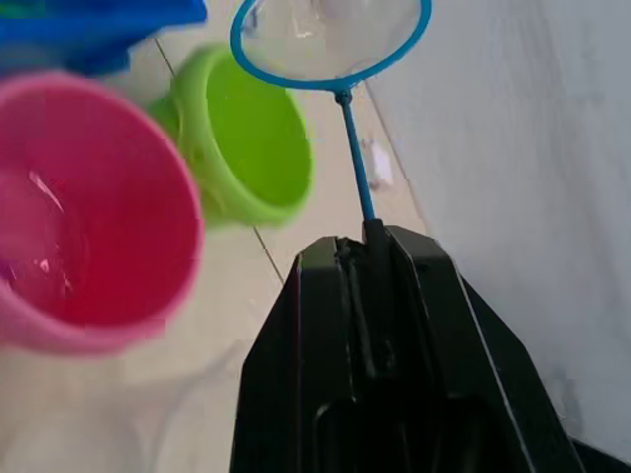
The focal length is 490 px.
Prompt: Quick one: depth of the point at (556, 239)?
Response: Maybe 71.7 cm.

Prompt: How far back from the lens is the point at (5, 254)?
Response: It's about 23.4 cm away.

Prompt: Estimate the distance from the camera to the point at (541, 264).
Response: Roughly 74.3 cm from the viewpoint.

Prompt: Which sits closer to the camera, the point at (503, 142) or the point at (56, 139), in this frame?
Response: It looks like the point at (56, 139) is nearer.

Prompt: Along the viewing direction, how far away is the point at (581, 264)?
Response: Close to 71.9 cm.

